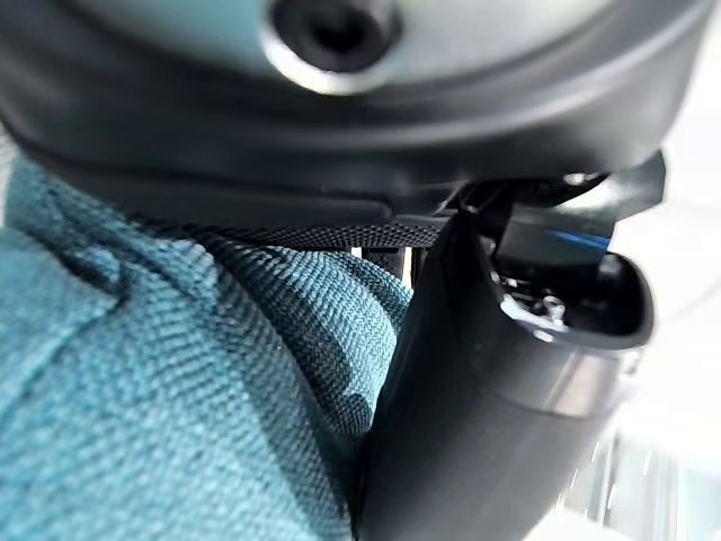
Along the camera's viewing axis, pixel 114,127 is 5 cm out.
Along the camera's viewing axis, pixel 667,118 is 5 cm out.
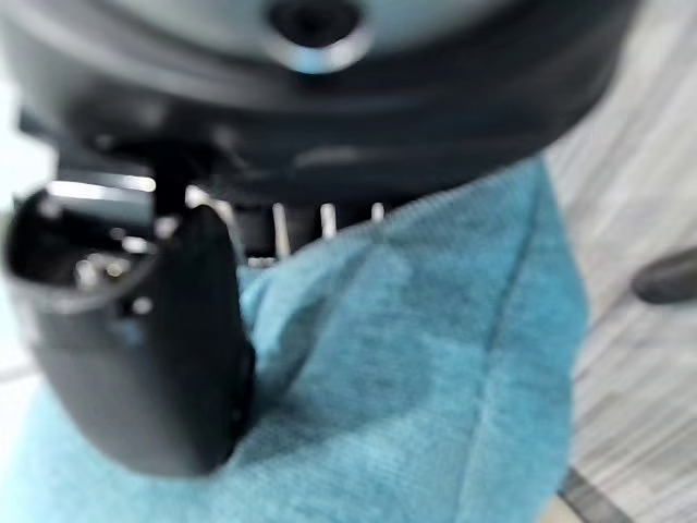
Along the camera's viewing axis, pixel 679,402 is 55 cm out.
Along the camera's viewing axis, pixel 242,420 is 8 cm out.
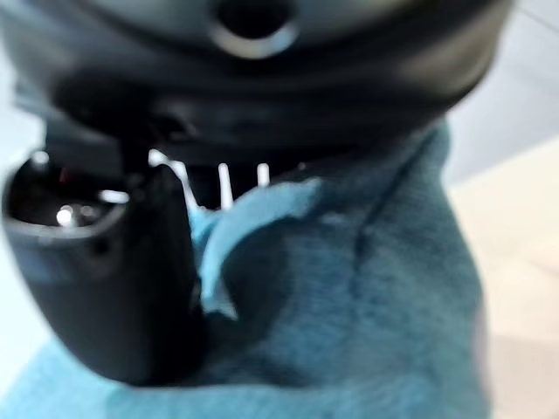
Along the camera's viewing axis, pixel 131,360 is 6 cm out.
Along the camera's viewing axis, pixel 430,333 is 7 cm out.
